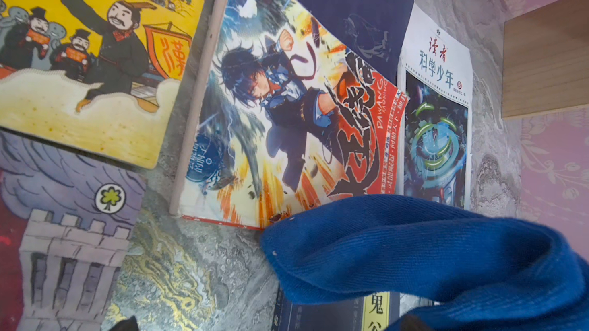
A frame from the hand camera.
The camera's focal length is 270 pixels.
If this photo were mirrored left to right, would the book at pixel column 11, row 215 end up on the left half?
no
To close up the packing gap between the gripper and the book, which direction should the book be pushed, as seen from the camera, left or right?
right
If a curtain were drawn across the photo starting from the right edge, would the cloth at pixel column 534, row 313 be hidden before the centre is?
yes
